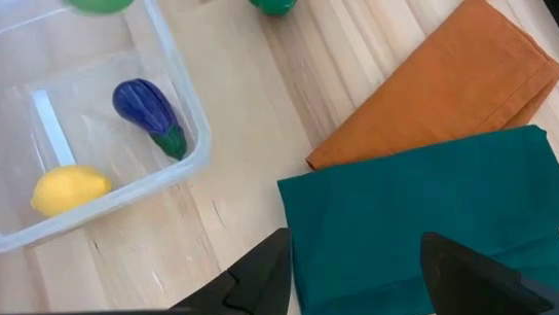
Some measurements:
Question: If this photo were mirrored by mistake, on which side of the white strip would the purple eggplant appear, right or left?
Answer: left

Question: Suppose this photo were printed on window glass so it reads correctly from indoors. Seen from outdoors, is the white strip to the left or right of the purple eggplant?
Answer: right

Question: If the goal is to get the yellow lemon farther from the photo's vertical midline, should I tap its left or right side?
Answer: right

Question: Swinging the camera left or right: which one points it more at the yellow lemon?
Answer: left

